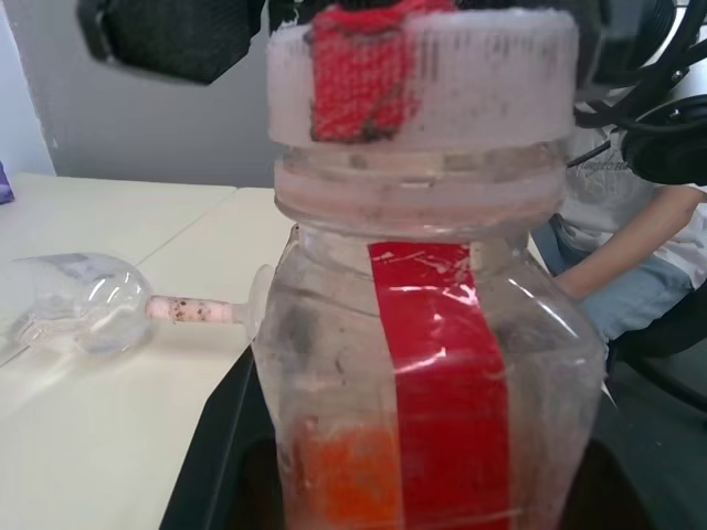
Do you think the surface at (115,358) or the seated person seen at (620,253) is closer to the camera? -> That's the surface at (115,358).
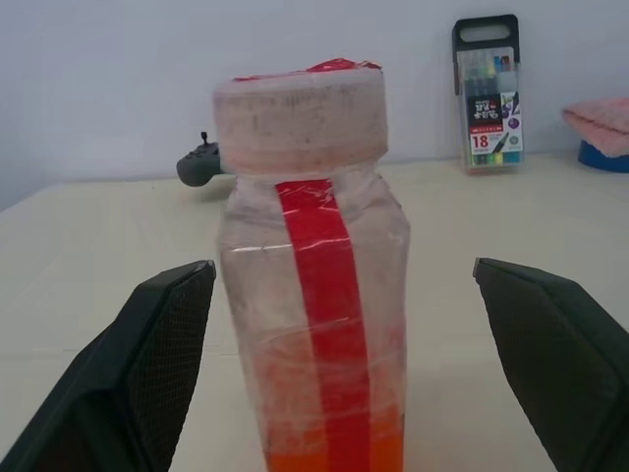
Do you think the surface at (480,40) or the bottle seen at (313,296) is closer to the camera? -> That's the bottle seen at (313,296).
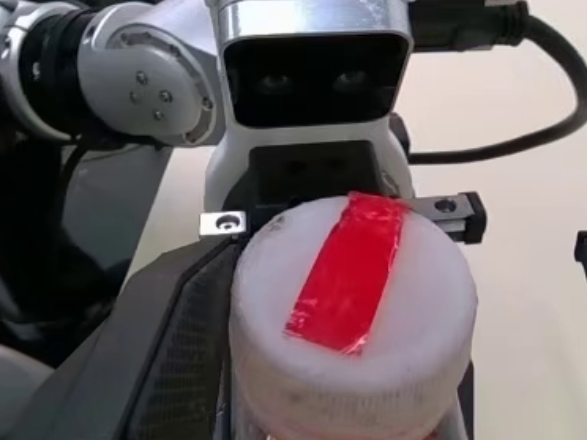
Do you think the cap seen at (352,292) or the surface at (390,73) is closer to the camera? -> That's the cap seen at (352,292).
